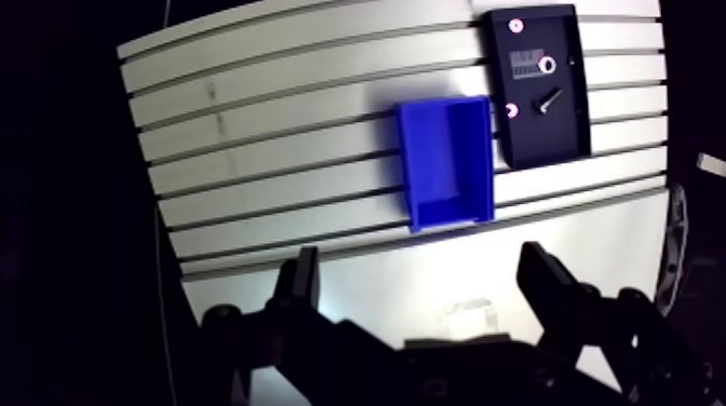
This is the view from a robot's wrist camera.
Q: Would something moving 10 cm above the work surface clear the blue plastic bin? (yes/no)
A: yes
